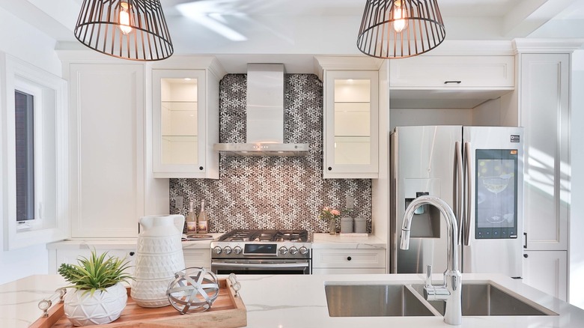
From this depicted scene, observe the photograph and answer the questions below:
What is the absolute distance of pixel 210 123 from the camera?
3100mm

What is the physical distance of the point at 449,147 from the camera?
2.53 m

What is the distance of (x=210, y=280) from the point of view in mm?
1231

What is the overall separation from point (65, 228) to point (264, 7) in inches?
89.9

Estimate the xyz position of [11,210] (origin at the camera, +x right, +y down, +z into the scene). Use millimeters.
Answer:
(-1753, 293, 2287)

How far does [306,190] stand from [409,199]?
1.06 meters

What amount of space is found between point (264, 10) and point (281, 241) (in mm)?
1774

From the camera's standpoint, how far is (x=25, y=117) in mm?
2611

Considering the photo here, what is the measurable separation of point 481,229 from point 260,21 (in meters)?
2.26

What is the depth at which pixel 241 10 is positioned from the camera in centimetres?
281

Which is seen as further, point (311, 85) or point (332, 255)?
point (311, 85)

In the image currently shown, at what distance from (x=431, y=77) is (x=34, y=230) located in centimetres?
309

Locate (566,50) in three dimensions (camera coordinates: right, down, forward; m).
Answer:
(1.98, -0.82, 2.64)

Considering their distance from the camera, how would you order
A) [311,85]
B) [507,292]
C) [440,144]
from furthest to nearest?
[311,85] → [440,144] → [507,292]

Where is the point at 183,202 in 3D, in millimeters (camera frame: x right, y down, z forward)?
(-1000, 354, 3357)

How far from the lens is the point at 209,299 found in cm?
118

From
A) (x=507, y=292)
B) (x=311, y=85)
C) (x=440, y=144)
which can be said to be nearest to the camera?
(x=507, y=292)

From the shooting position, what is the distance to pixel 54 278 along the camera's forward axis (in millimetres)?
1705

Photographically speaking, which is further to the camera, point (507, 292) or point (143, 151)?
point (143, 151)

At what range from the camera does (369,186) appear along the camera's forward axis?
3355 mm

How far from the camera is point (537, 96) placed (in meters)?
2.66

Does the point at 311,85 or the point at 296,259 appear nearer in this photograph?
the point at 296,259

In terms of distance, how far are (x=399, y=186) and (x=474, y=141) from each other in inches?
23.3
